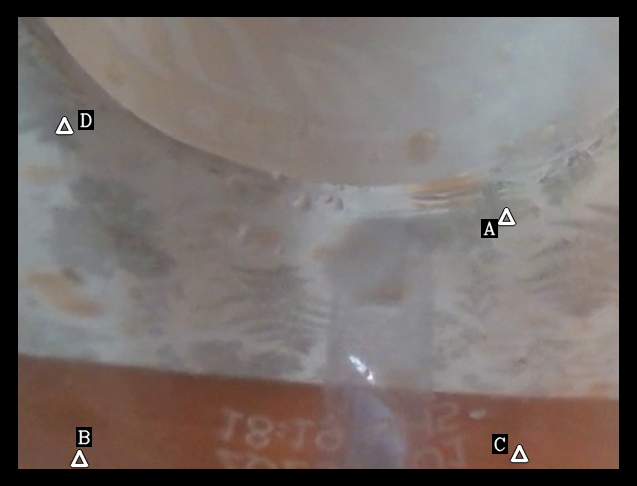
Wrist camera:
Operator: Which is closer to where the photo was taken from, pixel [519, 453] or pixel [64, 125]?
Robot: pixel [64, 125]
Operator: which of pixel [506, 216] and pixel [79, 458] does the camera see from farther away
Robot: pixel [79, 458]
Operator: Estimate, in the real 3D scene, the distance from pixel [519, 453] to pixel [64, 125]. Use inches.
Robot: 21.1 inches
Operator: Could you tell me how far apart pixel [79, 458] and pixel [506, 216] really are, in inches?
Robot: 18.8 inches
